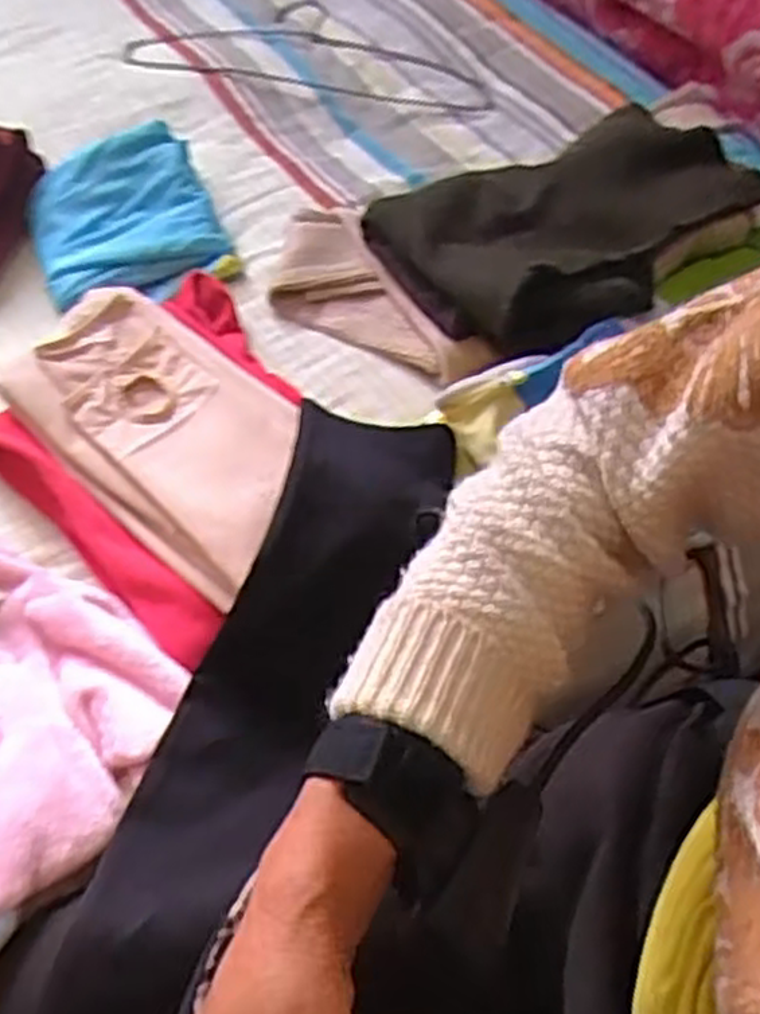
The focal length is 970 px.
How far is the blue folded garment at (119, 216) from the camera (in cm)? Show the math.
Edges: (38, 260), (203, 183)
Actual span ≈ 15.6 cm
Span in the image = √((203 − 38)² + (260 − 183)²) = 182 px
Depth = focal length × actual span ÷ span in the image = 970 × 15.6 ÷ 182 = 83.1 cm
